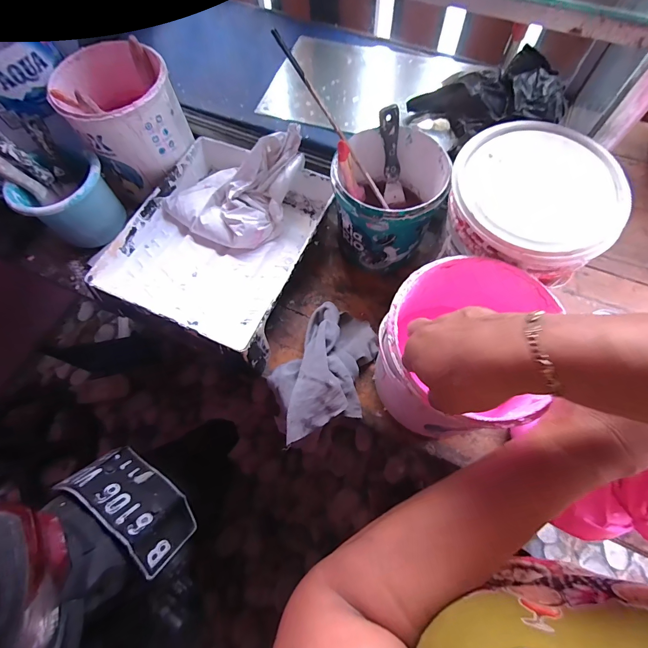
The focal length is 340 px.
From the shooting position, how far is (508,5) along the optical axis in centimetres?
36.2

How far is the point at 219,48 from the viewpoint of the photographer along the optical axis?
79.6 cm

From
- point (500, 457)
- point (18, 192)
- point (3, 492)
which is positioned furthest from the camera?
point (3, 492)

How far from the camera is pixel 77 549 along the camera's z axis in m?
0.486

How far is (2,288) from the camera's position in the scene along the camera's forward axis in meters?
1.069

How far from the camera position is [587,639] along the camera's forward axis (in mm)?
189

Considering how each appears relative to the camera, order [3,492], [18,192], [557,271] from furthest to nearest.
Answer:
[3,492] → [18,192] → [557,271]

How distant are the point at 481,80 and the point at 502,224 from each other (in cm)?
42.0

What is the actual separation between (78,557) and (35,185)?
1.872ft

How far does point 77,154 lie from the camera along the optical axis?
0.554 meters

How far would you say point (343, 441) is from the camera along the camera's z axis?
3.632 feet

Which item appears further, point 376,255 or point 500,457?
point 376,255

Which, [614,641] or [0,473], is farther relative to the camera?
[0,473]

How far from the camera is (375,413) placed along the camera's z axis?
50.2 centimetres

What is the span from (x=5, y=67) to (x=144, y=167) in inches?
8.17

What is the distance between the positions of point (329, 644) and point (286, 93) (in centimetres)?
82.4

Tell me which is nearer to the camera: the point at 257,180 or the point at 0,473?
the point at 257,180

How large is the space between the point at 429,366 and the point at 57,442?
1247 mm

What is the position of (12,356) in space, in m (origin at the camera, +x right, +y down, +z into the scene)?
(-1.011, 0.106, 1.114)

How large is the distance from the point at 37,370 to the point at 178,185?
1013mm

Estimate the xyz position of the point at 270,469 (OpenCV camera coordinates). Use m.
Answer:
(-0.182, 0.498, 1.175)

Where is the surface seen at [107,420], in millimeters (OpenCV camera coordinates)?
(-690, 306, 1093)

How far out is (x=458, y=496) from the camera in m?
0.250
